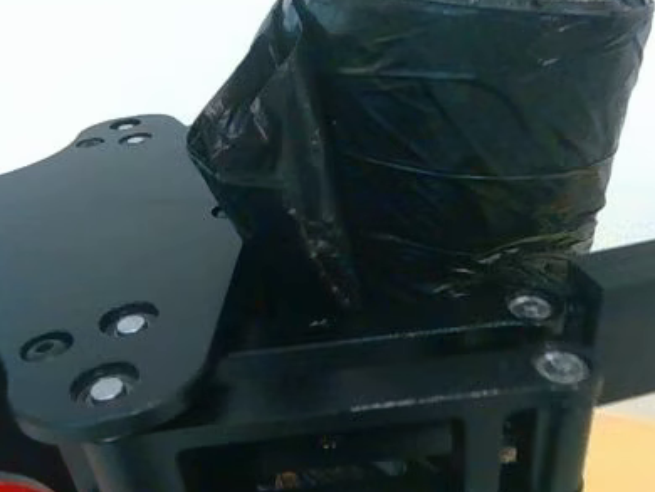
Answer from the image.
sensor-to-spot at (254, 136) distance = 8 centimeters
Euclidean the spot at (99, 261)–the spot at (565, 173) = 6 centimeters
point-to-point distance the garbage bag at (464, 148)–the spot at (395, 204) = 1 centimeter
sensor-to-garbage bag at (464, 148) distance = 8 centimeters
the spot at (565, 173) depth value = 8 centimeters
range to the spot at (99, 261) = 8 centimeters
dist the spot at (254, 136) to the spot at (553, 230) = 4 centimeters
